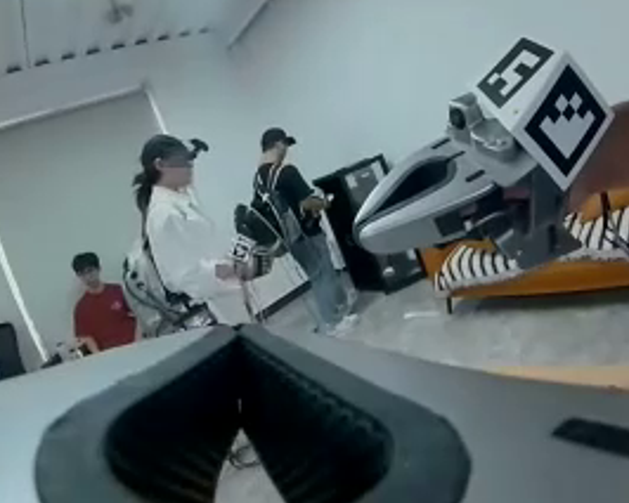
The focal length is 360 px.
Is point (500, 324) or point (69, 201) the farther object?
point (69, 201)

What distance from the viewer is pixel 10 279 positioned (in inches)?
85.42

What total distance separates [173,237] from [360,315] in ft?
5.634

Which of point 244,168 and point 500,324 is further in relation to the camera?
point 244,168

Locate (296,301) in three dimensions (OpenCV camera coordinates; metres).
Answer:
(-0.156, 0.454, 3.377)

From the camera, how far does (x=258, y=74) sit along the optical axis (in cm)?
303.0

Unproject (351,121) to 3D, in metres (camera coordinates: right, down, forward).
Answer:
(0.307, -0.974, 2.652)

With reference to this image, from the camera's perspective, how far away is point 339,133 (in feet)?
9.166

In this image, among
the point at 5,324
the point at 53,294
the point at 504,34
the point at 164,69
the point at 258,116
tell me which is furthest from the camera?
the point at 258,116

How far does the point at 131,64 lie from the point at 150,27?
15.94 inches

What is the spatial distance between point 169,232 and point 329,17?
2048mm

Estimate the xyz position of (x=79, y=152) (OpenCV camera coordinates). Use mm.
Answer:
(-1901, -732, 2422)

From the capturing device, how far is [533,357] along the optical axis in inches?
61.11

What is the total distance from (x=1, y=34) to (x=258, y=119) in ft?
7.880

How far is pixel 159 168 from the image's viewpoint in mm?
1286

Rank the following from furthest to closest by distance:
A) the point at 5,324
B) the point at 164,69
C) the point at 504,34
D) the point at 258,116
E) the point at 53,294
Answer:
the point at 258,116
the point at 164,69
the point at 53,294
the point at 5,324
the point at 504,34

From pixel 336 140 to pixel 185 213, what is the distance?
1850mm

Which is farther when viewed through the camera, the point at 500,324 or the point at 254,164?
the point at 254,164

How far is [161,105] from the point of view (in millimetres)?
2744

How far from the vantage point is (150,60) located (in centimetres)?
262.0

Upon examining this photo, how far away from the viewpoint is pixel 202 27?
275.3 cm

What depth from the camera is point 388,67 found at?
87.53 inches

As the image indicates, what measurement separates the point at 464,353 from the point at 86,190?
9.204 feet
